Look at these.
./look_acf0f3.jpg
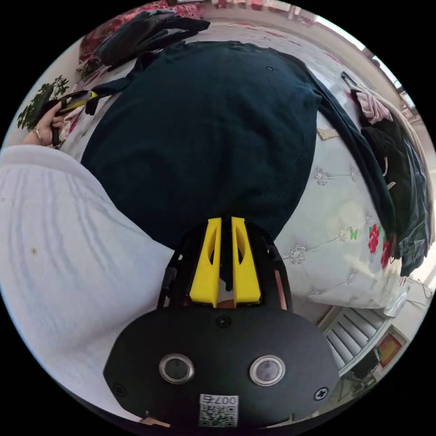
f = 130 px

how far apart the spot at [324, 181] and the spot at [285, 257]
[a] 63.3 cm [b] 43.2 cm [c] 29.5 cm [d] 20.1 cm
d

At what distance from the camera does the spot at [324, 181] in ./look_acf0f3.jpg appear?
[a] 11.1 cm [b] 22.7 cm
b

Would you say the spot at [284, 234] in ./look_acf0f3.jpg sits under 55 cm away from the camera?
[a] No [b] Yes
b

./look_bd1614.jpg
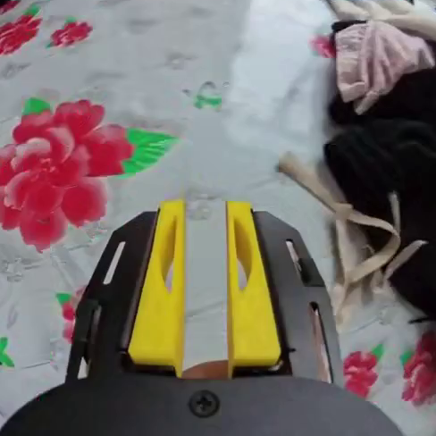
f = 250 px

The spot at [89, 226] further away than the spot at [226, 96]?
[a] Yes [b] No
b

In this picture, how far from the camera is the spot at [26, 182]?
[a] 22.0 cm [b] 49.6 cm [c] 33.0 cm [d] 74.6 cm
c

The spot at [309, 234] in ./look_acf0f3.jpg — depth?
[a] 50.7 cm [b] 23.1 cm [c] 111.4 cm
b

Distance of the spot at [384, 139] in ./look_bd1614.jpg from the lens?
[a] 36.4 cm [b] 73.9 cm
a

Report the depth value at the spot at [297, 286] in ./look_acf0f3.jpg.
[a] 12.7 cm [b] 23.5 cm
b

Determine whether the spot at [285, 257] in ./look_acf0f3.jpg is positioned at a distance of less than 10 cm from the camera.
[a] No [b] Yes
a

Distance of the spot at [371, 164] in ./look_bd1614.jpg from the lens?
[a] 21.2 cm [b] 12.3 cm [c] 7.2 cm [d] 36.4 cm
d

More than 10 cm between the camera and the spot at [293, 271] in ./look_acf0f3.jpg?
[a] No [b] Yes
b

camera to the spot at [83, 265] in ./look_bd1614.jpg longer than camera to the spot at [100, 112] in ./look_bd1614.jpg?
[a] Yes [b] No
b

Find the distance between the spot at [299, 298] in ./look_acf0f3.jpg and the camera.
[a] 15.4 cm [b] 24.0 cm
b

